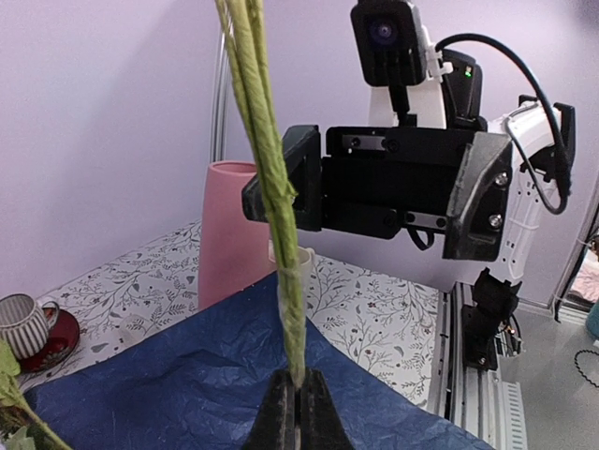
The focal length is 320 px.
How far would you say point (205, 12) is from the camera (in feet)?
2.30

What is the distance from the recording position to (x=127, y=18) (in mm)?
510

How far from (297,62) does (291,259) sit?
0.80 m

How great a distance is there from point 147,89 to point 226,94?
276 mm

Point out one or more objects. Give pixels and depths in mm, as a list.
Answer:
- red saucer (58, 343): 389 mm
- pink vase (233, 234): 437 mm

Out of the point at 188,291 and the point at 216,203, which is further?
the point at 188,291

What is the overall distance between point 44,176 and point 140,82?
0.29m

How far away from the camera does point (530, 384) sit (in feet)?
1.34

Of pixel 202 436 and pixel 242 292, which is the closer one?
pixel 202 436

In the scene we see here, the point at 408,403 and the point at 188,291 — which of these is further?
the point at 188,291

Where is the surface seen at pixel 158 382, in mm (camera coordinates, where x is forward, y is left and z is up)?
(368, 187, -219)

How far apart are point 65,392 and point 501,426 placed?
623 millimetres

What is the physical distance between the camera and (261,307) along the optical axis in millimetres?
467

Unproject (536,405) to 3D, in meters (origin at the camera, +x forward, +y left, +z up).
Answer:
(0.365, -0.400, -0.308)

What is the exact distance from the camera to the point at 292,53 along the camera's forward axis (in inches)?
29.54

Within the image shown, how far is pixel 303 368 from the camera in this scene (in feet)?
0.26

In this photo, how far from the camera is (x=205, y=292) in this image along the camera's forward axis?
1.594ft

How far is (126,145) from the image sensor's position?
62.5cm
